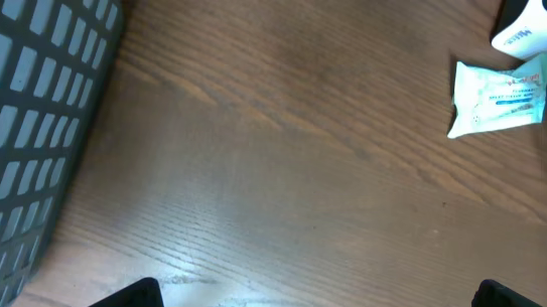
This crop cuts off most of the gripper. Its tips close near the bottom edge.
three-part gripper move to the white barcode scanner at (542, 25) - 246 millimeters to the right, then 70 millimeters up, then 318 millimeters forward
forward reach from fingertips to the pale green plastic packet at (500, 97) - 330 millimeters
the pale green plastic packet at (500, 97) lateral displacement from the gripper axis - 225 millimeters to the right
